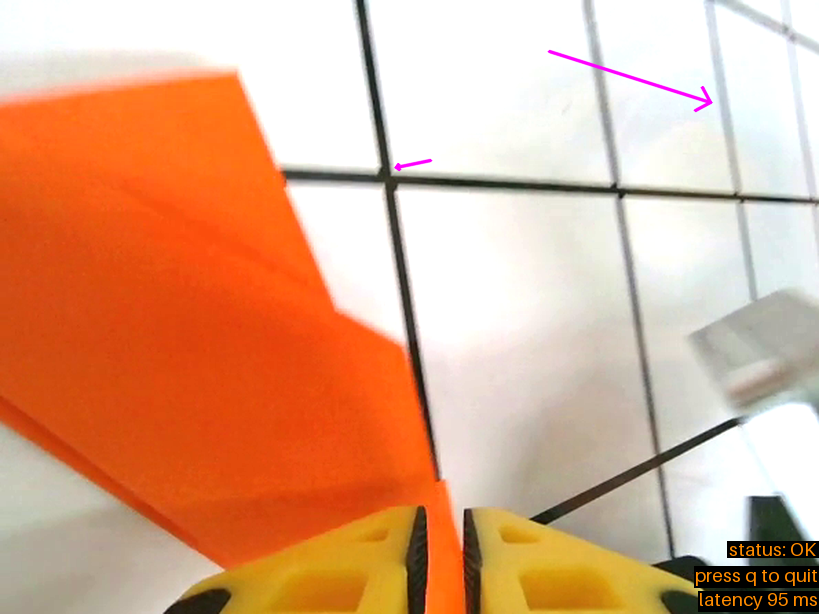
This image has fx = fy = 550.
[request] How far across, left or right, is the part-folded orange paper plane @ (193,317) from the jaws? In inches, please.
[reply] 1.9 inches to the left
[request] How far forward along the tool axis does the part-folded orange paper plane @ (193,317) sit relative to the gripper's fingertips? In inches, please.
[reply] about 1.1 inches
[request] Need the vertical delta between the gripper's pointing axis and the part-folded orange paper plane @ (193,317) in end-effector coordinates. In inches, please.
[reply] 1.1 inches up
